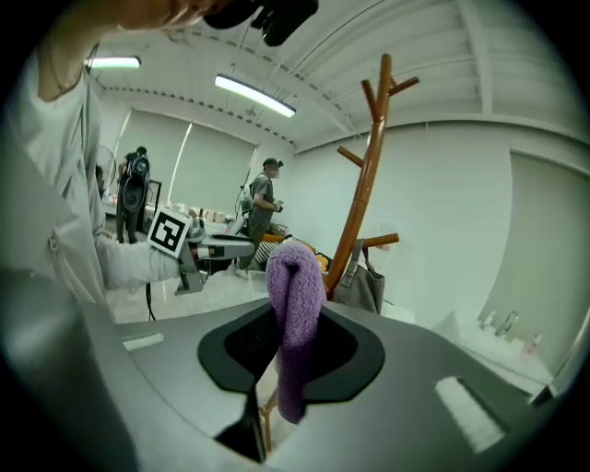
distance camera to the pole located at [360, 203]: 25 centimetres
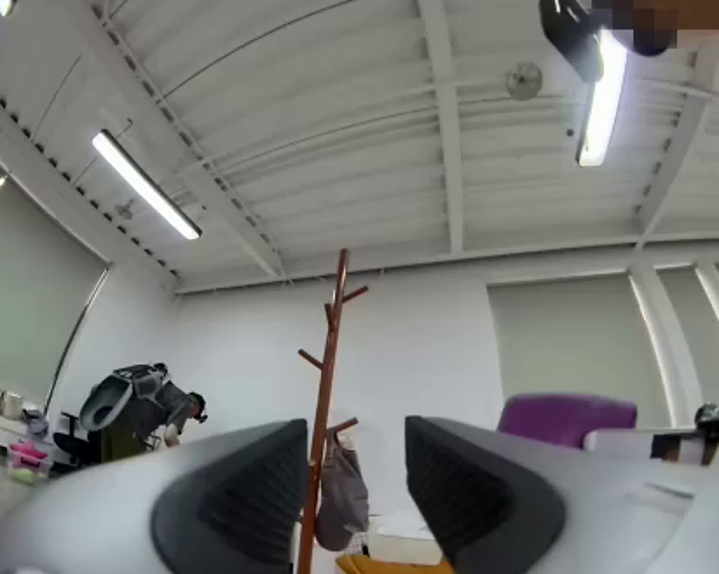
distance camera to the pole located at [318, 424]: 59 centimetres
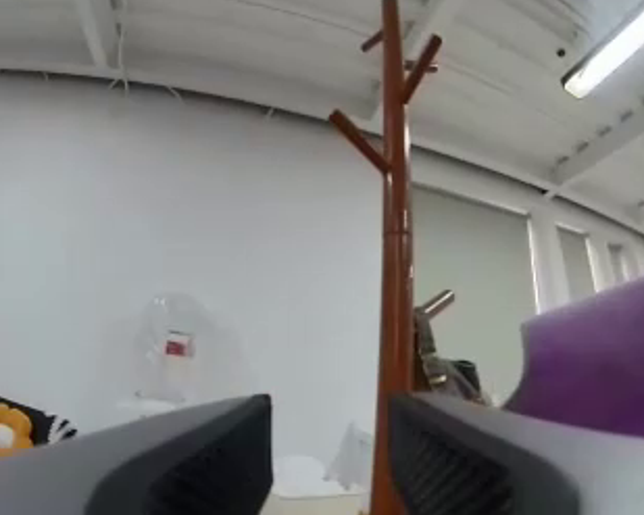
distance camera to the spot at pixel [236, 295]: 160 centimetres
